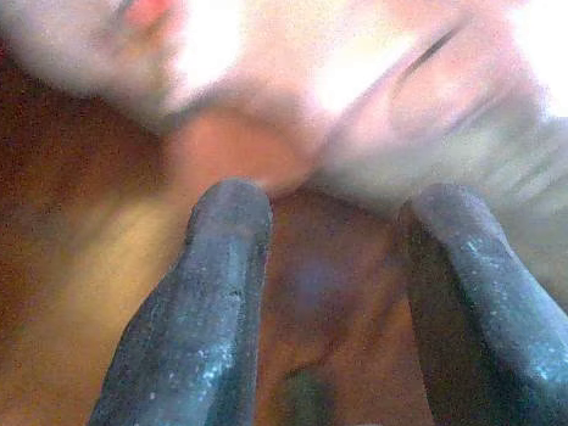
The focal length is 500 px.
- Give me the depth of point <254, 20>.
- around 200 mm
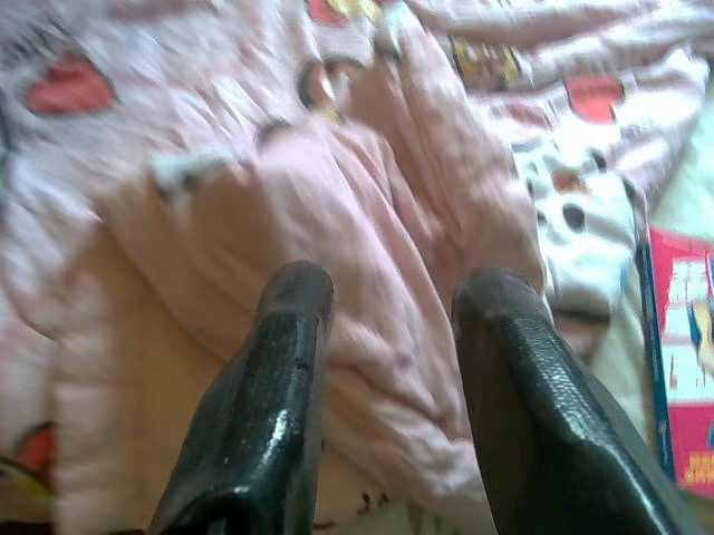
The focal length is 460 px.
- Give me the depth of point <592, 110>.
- around 383 mm
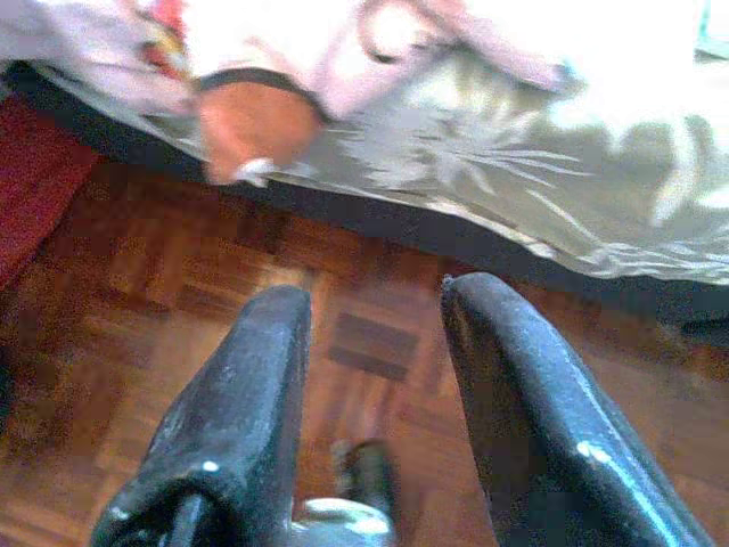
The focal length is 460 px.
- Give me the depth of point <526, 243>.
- around 466 mm
